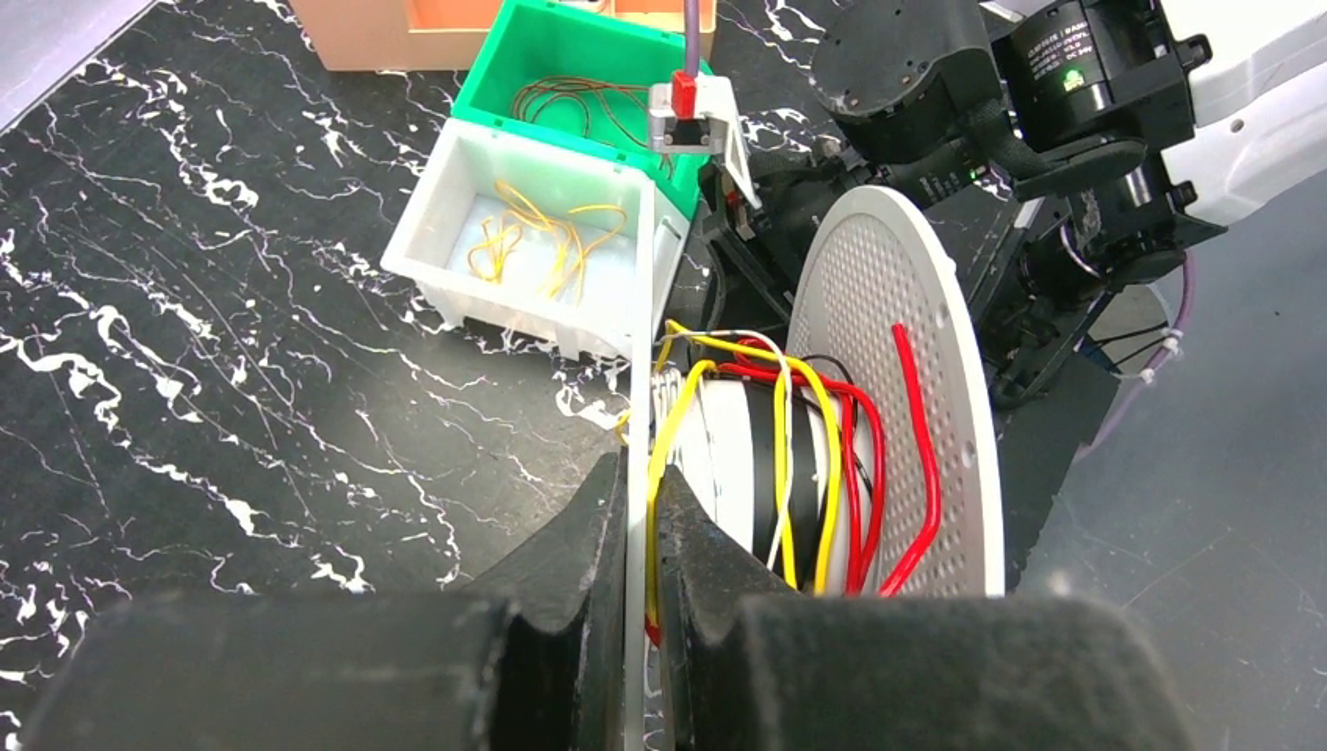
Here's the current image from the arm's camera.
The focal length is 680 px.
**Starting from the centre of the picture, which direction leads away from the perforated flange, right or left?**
Left

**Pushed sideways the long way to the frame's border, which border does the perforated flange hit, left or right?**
Left

